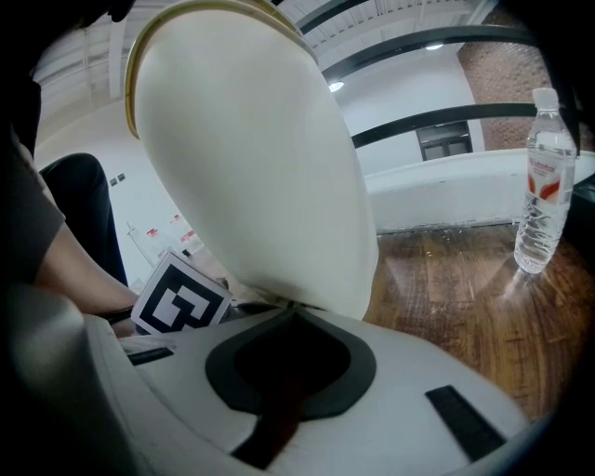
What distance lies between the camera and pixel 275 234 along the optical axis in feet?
0.343

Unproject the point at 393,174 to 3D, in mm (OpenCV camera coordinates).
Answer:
(305, -196, 375)

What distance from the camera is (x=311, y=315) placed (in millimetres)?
93

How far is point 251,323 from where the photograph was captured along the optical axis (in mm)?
78

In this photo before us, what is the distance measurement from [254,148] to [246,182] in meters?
0.025

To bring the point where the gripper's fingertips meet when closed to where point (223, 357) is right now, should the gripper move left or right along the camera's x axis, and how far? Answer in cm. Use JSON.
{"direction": "left", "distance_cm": 2.5}

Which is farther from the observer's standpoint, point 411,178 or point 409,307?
point 411,178

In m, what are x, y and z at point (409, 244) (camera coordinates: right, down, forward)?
(0.255, 0.018, 0.271)

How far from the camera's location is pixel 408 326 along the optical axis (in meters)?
0.149

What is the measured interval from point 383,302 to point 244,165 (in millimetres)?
265

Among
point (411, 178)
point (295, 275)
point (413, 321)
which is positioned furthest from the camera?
point (411, 178)

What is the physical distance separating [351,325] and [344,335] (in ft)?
0.049

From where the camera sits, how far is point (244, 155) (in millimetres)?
86

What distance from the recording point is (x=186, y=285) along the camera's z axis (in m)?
0.087

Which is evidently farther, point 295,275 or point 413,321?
point 413,321

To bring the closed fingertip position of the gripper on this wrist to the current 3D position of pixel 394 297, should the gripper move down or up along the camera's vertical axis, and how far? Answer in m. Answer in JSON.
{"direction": "down", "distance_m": 0.050}

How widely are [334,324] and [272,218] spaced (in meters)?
0.083

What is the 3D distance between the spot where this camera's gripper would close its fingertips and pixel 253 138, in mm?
125

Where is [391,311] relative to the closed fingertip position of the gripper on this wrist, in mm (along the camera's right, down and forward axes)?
(155, 65, 74)

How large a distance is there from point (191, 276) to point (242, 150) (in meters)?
0.100

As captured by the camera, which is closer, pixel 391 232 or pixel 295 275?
pixel 295 275

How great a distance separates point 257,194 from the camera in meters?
0.096

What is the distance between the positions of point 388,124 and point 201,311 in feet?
1.537

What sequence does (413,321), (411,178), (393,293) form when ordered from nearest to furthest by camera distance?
(413,321) → (393,293) → (411,178)

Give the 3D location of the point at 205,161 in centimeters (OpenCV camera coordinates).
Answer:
(-6.5, -5.3, 8.3)

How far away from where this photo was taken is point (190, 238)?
65.05 inches

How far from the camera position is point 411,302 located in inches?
6.86
